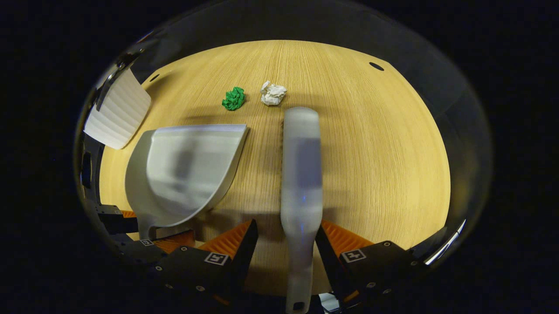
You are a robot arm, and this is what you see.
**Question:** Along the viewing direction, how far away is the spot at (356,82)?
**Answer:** 9.1 in

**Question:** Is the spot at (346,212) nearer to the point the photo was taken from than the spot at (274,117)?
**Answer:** Yes

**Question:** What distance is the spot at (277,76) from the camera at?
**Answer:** 9.2 in

